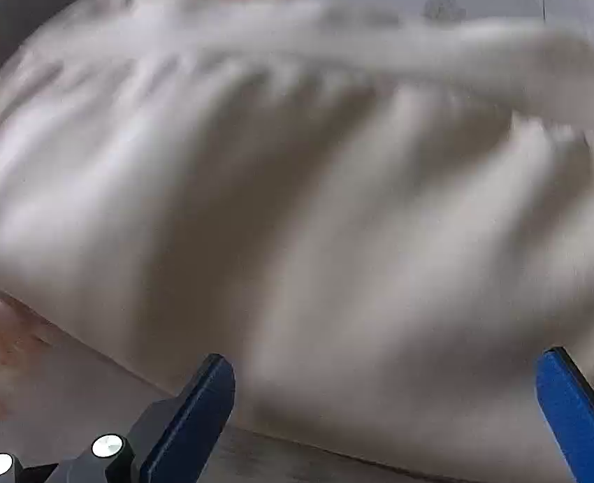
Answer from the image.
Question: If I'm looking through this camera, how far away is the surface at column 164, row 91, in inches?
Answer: 7.4 inches

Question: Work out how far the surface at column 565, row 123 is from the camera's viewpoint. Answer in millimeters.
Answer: 164 millimeters

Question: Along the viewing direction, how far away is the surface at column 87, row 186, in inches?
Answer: 6.9 inches

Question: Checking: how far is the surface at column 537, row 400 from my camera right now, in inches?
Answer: 4.1 inches

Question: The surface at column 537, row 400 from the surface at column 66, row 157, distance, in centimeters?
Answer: 22.2 centimeters

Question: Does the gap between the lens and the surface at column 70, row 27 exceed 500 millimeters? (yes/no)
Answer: no

